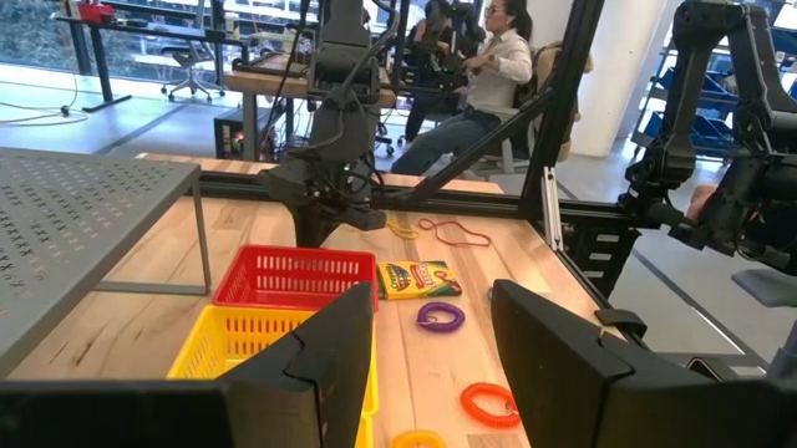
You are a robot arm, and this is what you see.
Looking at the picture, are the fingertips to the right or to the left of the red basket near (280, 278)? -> Right
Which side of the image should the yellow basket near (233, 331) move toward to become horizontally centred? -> Right
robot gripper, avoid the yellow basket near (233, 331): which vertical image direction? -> Up
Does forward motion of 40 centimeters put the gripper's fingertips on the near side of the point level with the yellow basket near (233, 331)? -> Nope
